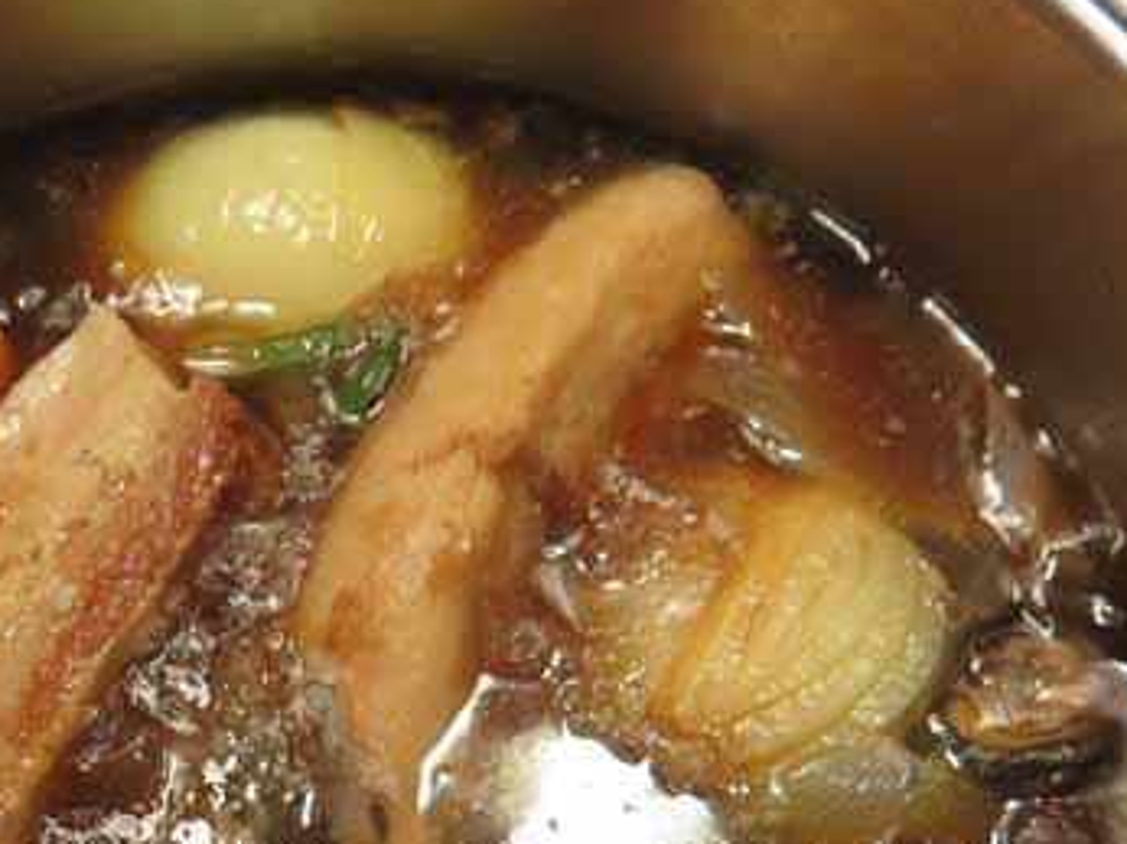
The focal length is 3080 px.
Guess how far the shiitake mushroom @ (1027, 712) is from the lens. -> around 0.455 m
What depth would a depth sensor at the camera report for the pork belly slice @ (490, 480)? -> around 0.448 m
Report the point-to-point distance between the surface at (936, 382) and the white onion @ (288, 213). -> around 0.106 m
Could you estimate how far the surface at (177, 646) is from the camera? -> around 0.455 m
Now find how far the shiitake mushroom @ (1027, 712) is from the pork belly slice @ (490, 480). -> around 0.087 m
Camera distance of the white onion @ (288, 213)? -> around 0.487 m
